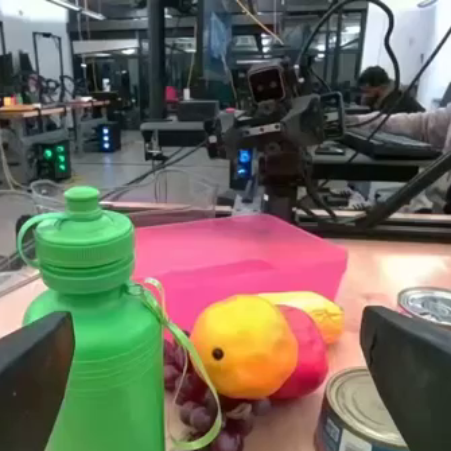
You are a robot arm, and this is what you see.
Robot, is the can located at [362, 448] under 18 inches from your finger tips? (Y/N)
Y.
